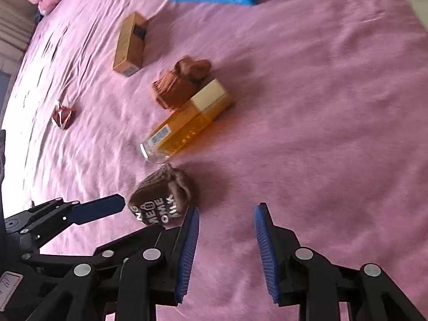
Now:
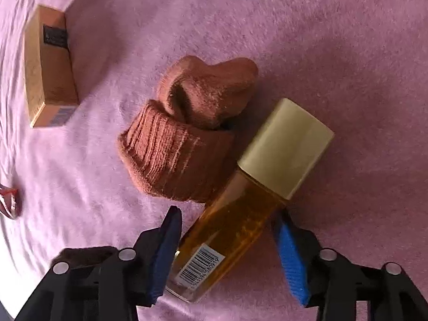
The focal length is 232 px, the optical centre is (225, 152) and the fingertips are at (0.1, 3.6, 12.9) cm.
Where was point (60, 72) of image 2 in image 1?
[136, 49]
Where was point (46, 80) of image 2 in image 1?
[129, 50]
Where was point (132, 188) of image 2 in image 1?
[149, 108]
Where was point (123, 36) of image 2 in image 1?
[172, 43]
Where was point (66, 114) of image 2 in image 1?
[132, 71]
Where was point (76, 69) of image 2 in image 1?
[145, 51]
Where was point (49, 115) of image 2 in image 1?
[124, 67]
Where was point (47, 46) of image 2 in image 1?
[134, 35]
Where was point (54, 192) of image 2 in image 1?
[104, 111]
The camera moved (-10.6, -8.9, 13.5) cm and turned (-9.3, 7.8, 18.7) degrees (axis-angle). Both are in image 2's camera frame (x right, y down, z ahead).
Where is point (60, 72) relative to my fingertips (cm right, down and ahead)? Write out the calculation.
Same point in image 1: (136, 49)
Lens distortion: large, but it mostly cancels out here
Corrected for the turn = (136, 49) rotated by (9.3, -7.8, -18.7) degrees = (48, 37)
Disparity in y = 37 - 72 = -35 px
Pixels from centre = 37 - 152 = -115 px
Depth = (focal length * move down - pixels from centre * move ahead) / disparity = (232 * (-8.9) - (-115) * 13.5) / (-35) = (-2064.8 - (-1552.5)) / (-35) = -512.3 / (-35) = 14.6 cm
Right of the camera: about -13.5 cm
Down from the camera: about -6.5 cm
From the fingertips = (right, down, depth) - fingertips = (-13.5, -6.5, 14.6) - (0.1, 3.6, 12.9) = (-13.6, -10.1, 1.7) cm
Is that point where the fingertips would close? no
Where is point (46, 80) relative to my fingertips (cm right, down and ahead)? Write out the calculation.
Same point in image 1: (129, 50)
Lens distortion: large, but it mostly cancels out here
Corrected for the turn = (129, 50) rotated by (9.3, -7.8, -18.7) degrees = (40, 40)
Disparity in y = 40 - 80 = -40 px
Pixels from centre = 40 - 152 = -112 px
Depth = (focal length * move down - pixels from centre * move ahead) / disparity = (232 * (-8.9) - (-112) * 13.5) / (-40) = (-2064.8 - (-1512)) / (-40) = -552.8 / (-40) = 13.8 cm
Right of the camera: about -14.3 cm
Down from the camera: about -5.8 cm
From the fingertips = (right, down, depth) - fingertips = (-14.3, -5.8, 13.8) - (0.1, 3.6, 12.9) = (-14.4, -9.4, 0.9) cm
Is that point where the fingertips would close? no
